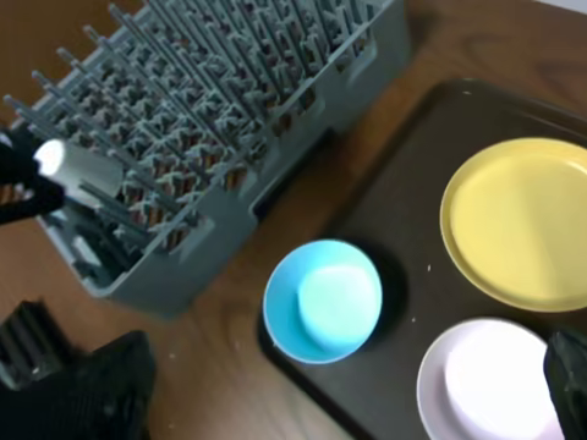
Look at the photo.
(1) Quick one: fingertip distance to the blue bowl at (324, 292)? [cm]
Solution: 33.8 cm
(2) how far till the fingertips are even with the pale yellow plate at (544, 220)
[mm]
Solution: 295 mm
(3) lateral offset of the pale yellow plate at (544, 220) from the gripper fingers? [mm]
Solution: 205 mm to the right
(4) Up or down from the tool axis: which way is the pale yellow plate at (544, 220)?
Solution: down
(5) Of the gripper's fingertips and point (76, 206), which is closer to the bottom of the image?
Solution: the gripper's fingertips
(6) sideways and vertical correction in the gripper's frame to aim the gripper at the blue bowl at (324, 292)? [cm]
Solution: 2.0 cm to the left and 18.0 cm down
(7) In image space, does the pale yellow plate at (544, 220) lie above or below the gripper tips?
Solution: above
